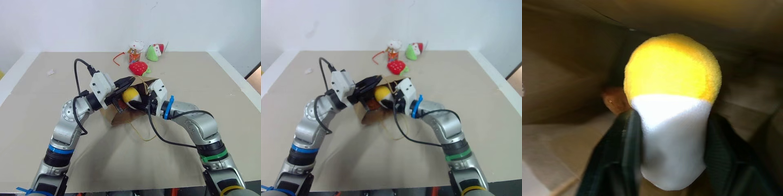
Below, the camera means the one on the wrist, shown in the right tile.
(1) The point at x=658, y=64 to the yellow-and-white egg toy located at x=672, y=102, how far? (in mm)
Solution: 19 millimetres
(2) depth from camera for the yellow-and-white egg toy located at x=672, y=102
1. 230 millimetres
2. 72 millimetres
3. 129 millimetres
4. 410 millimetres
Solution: 2.
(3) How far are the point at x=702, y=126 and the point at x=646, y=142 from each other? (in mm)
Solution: 28 millimetres
